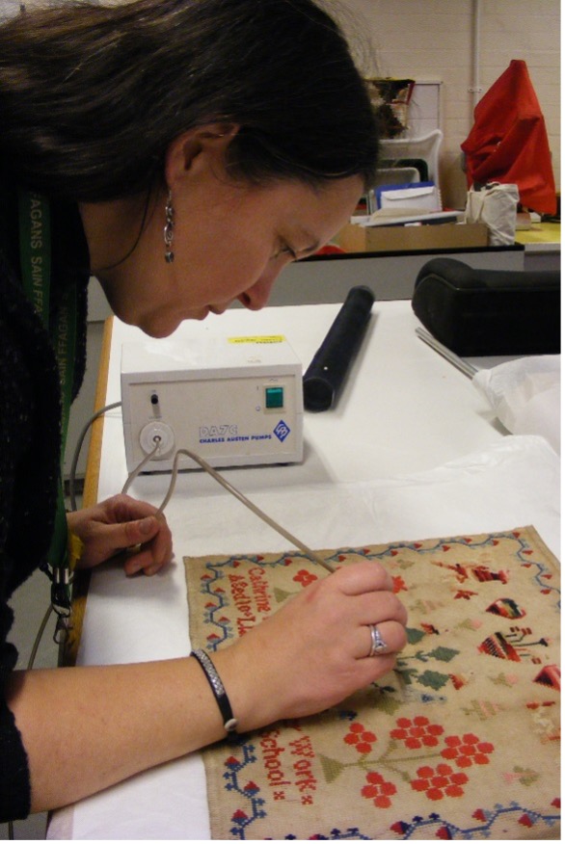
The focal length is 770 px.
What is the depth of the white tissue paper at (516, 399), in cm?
114.9
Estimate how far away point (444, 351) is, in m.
1.46
